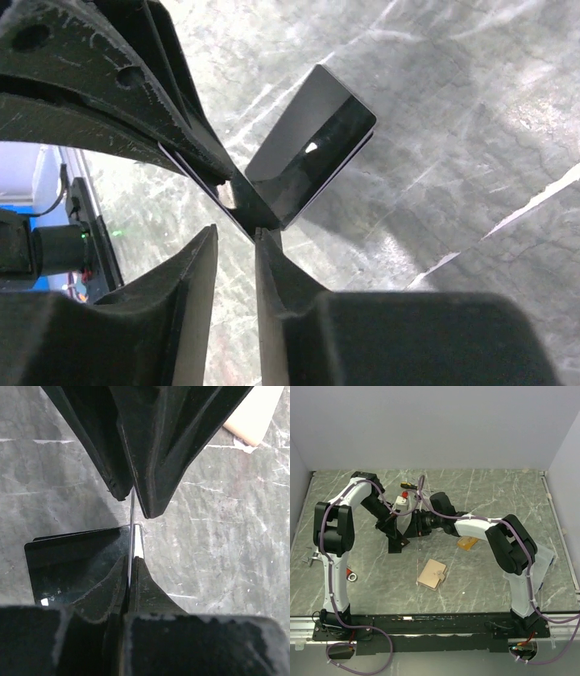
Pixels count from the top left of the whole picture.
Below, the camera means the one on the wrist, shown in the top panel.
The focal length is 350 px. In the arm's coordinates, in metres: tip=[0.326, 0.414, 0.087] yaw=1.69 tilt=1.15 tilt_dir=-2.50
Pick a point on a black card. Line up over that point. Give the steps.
Black card: pixel (311, 137)
Going straight down, the gripper lands at: (333, 228)
Offset right in the image ≈ -0.012 m
Offset up in the image ≈ 0.053 m
Image right, in the arm's axes = (cos(yaw), sin(yaw)) = (cos(1.69), sin(1.69)) = (-0.119, 0.993)
Image up, in the arm's axes = (-sin(yaw), cos(yaw)) = (-0.993, -0.119)
Move = offset right × image right + offset up × image up = -0.012 × (-0.119, 0.993) + 0.053 × (-0.993, -0.119) = (-0.051, -0.018) m
Goal = tip + move = (0.326, 0.414) + (-0.051, -0.018) = (0.275, 0.396) m
Length of the move = √((-0.051)² + (-0.018)²) = 0.054 m
Lined up before moving (within 0.02 m)? 0.054 ≥ 0.02, so no
